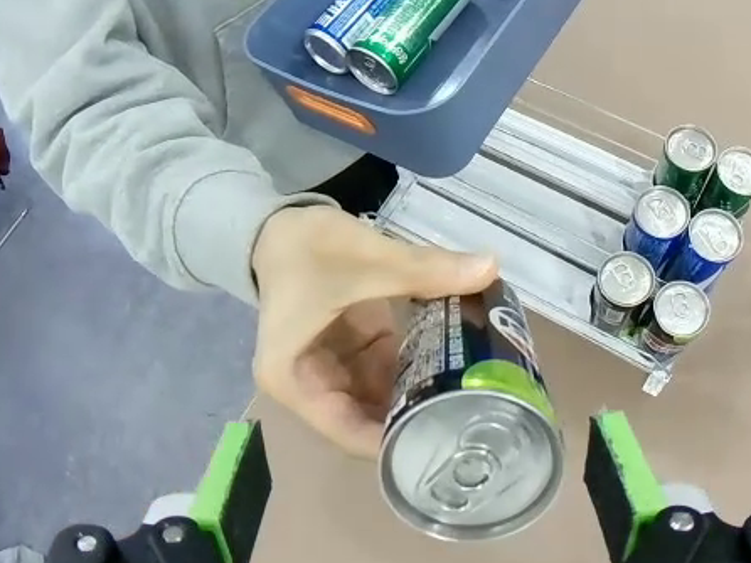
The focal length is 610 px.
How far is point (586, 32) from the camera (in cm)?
77.7
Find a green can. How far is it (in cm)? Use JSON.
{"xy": [423, 10], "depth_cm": 47.1}
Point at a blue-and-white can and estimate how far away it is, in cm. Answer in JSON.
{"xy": [349, 19], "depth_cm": 47.5}
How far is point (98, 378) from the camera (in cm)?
165.9
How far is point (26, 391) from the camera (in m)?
1.677
